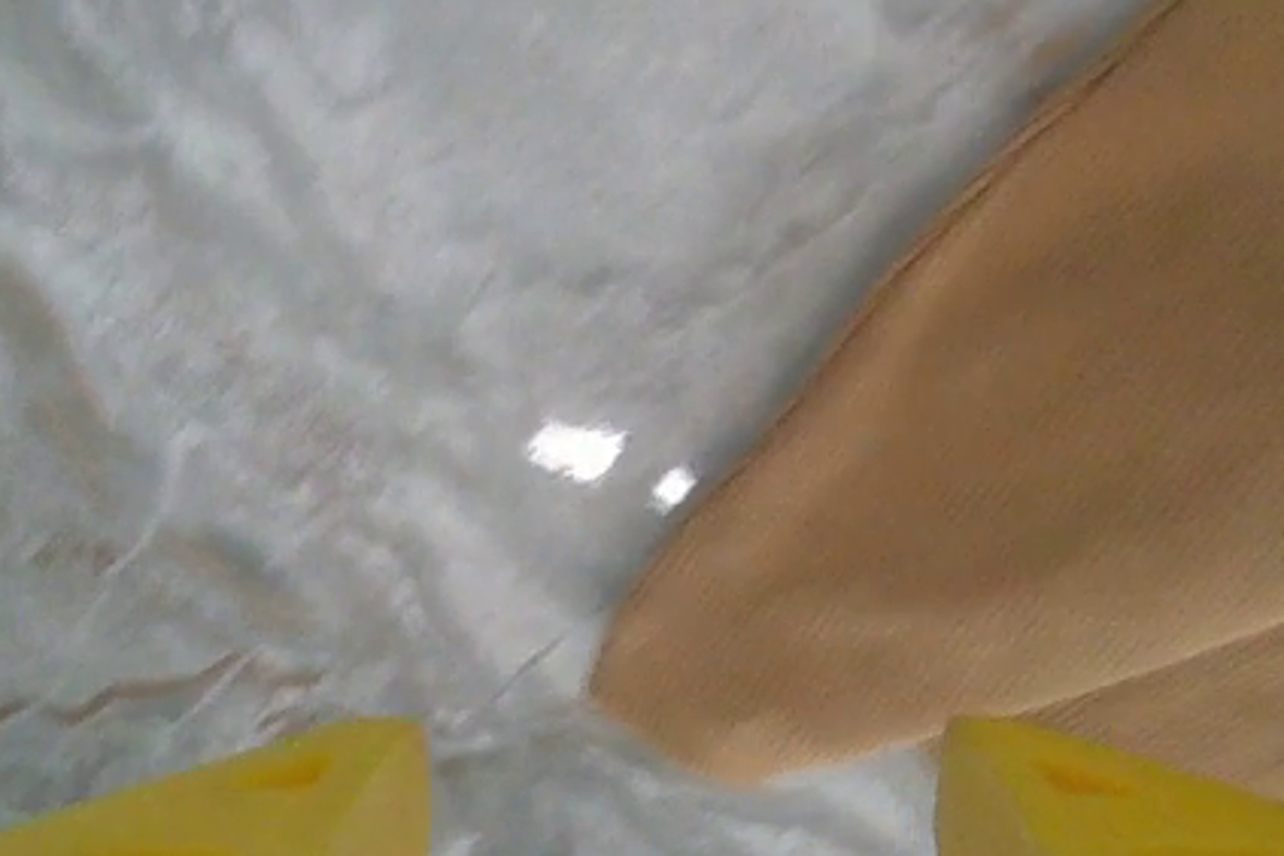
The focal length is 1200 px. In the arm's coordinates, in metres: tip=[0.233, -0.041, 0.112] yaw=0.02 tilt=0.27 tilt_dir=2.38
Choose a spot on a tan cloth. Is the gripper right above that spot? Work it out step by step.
Tan cloth: at (1212, 453)
Going straight down, the gripper lands at: (806, 398)
Gap right in the picture ≈ 0.060 m
Gap up in the picture ≈ -0.004 m
Picture right, in the arm's axes = (cos(yaw), sin(yaw)) = (cos(0.02), sin(0.02)) = (1.000, 0.020)
Picture up, in the arm's axes = (-sin(yaw), cos(yaw)) = (-0.020, 1.000)
Move = gap right * picture right + gap up * picture up = 0.060 * (1.000, 0.020) + (-0.004) * (-0.020, 1.000) = (0.060, -0.003) m
Goal = tip + move = (0.233, -0.041) + (0.060, -0.003) = (0.293, -0.044) m
Length of the move = sqrt(0.060^2 + (-0.003)^2) = 0.060 m
Lined up (within 0.02 m)? 0.060 >= 0.02, so no
